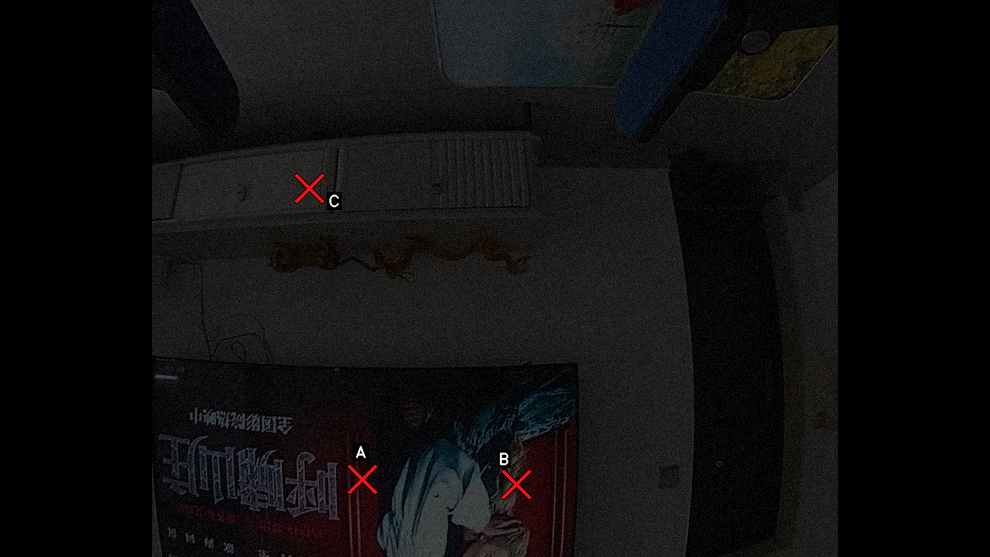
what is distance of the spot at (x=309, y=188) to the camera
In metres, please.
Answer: About 1.27 meters.
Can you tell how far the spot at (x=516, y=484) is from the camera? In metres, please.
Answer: About 1.32 meters.
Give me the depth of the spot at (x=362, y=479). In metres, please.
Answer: About 1.29 meters.
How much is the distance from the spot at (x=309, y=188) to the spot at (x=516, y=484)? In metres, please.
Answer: About 1.13 meters.
